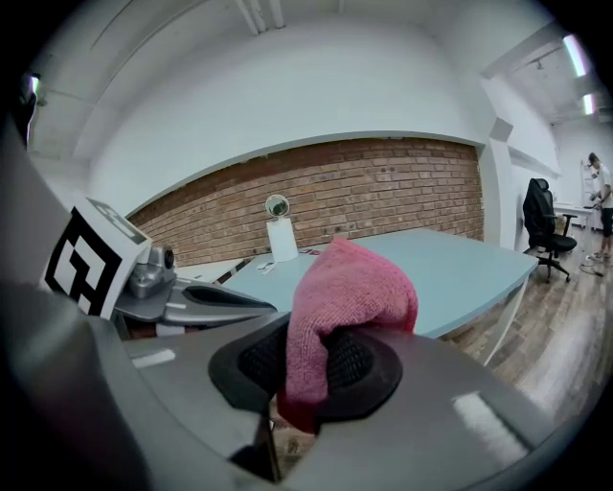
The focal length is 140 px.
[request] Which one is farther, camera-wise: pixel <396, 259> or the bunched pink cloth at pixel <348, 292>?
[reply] Pixel <396, 259>.
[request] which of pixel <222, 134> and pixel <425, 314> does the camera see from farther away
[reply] Pixel <222, 134>.
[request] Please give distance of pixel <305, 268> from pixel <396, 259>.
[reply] 37.1 cm.
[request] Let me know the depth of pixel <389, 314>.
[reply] 7.3 cm.
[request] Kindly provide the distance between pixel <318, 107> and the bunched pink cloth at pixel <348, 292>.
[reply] 106.1 cm.
